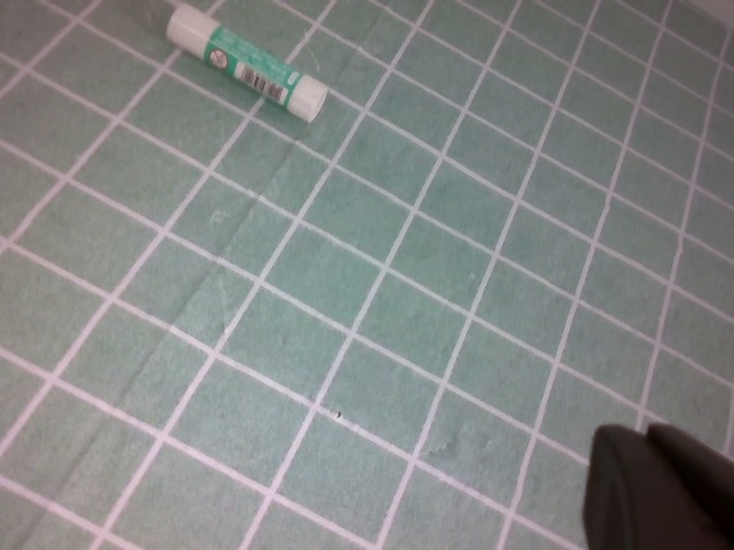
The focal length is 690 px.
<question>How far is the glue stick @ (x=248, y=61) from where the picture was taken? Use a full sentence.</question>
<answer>The depth of the glue stick @ (x=248, y=61) is 33.0 cm.</answer>
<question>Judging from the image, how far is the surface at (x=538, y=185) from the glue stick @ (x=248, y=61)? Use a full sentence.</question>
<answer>The 3D distance between the surface at (x=538, y=185) and the glue stick @ (x=248, y=61) comes to 16.3 cm.</answer>
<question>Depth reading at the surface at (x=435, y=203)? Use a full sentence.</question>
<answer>The estimated depth of the surface at (x=435, y=203) from the camera is 34.8 cm.</answer>
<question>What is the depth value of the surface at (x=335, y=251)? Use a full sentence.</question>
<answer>The surface at (x=335, y=251) appears at a camera distance of 32.0 cm.</answer>
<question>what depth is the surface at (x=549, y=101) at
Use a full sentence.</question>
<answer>The estimated depth of the surface at (x=549, y=101) from the camera is 40.0 cm.</answer>
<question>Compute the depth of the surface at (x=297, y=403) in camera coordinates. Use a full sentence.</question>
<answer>From where the picture was taken, the surface at (x=297, y=403) is about 28.8 cm away.</answer>
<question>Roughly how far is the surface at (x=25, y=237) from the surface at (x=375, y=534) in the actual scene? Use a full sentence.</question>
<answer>The distance separating the surface at (x=25, y=237) and the surface at (x=375, y=534) is roughly 18.5 cm.</answer>
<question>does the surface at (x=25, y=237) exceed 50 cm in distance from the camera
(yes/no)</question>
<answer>No</answer>
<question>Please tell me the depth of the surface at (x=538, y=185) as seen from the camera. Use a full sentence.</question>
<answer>Seen from the camera, the surface at (x=538, y=185) lies at a depth of 37.3 cm.</answer>
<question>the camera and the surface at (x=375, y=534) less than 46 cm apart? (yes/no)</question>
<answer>Yes</answer>
